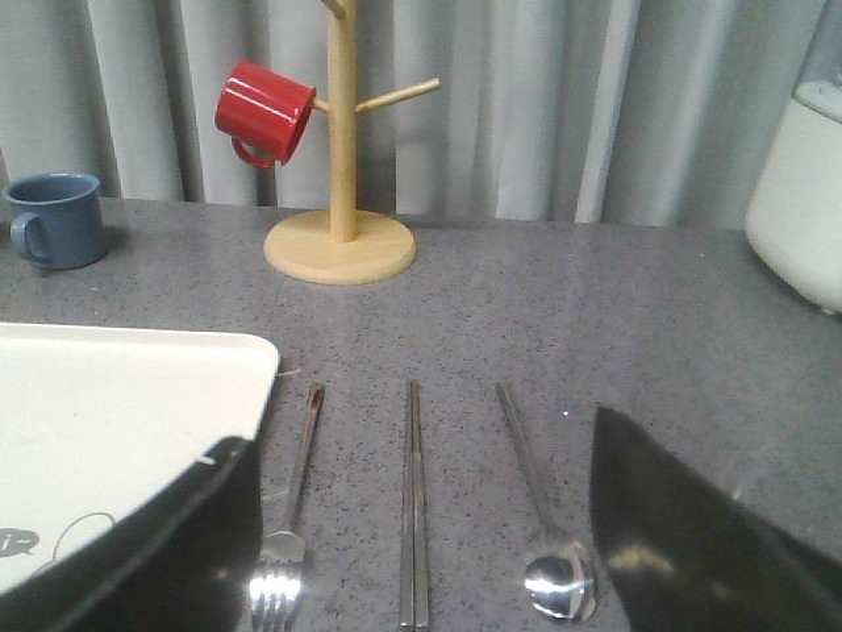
the white plate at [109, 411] lateral offset from the jaws: 20.3 cm left
the fork at [276, 578] lateral displacement from the jaws: 7.5 cm left
remaining stroke from the fingertips to the white plate: 27.0 cm
the spoon distance from fingertips: 25.7 cm
fingertips to the fork at [276, 578] along approach axis: 16.0 cm
Wrist image vertical direction from the gripper's centerline for the fork at [276, 578]: down
